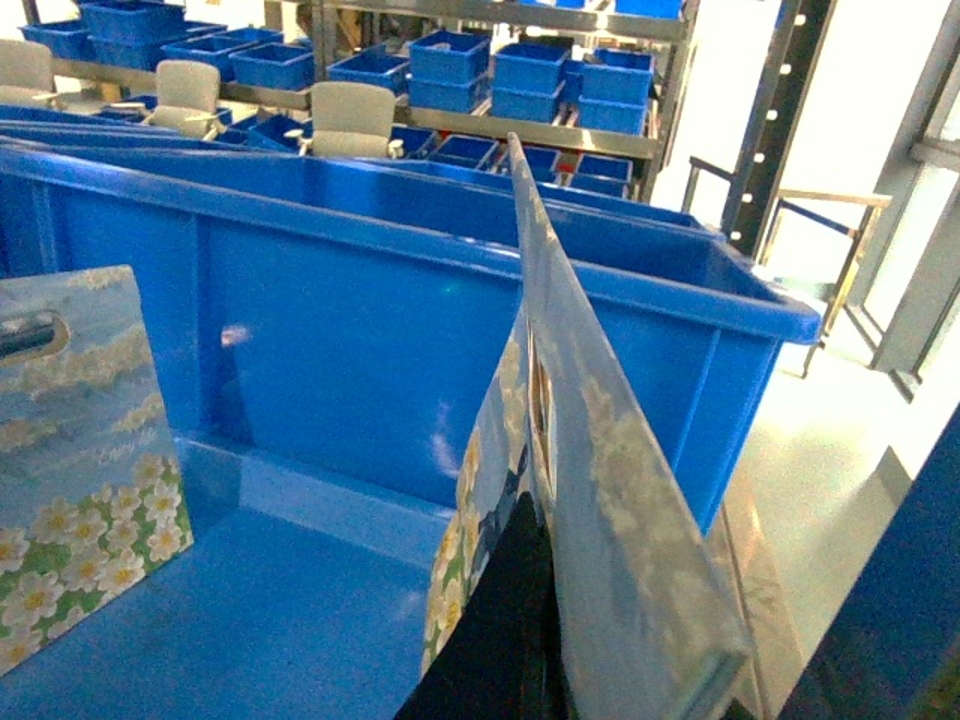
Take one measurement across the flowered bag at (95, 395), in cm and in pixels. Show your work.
Actual span ≈ 15.7 cm
Edges: (95, 609), (96, 270)
Span in the image = √((96 − 95)² + (609 − 270)²) = 339 px
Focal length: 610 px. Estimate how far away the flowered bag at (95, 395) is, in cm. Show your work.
Distance from the camera = focal length × actual span ÷ span in the image = 610 × 15.7 ÷ 339 = 28.3 cm
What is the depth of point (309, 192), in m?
0.694
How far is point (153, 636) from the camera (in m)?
0.274
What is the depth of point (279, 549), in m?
0.337
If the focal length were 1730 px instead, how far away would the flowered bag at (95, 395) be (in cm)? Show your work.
Distance from the camera = focal length × actual span ÷ span in the image = 1730 × 15.7 ÷ 339 = 80.1 cm
